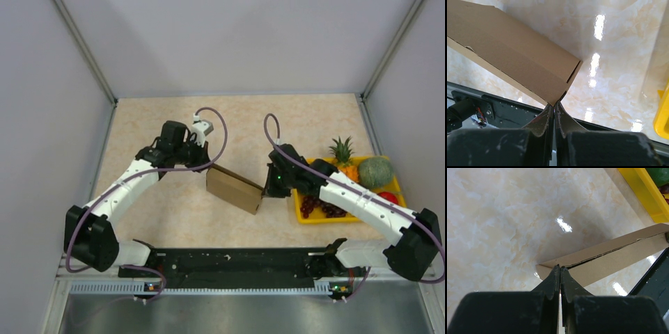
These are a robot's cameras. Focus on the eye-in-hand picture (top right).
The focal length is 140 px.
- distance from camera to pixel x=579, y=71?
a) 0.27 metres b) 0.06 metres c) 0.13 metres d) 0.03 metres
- a) 0.27 metres
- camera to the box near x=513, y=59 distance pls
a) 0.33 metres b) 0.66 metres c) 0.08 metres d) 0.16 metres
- d) 0.16 metres
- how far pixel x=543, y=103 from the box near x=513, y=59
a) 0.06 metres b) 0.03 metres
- a) 0.06 metres
